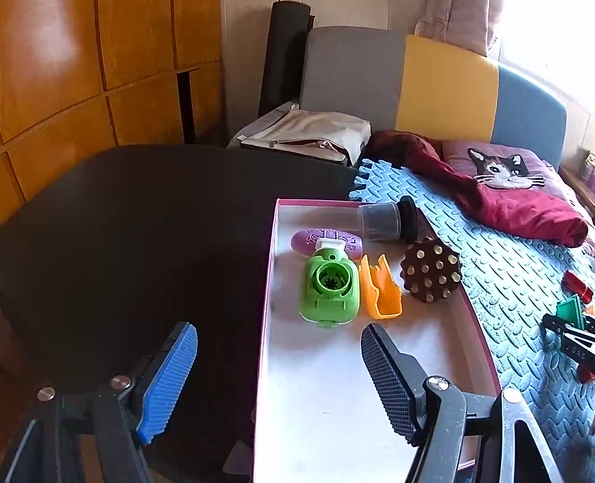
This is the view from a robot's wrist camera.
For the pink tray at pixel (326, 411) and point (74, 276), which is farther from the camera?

point (74, 276)

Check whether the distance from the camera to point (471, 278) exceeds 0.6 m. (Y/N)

N

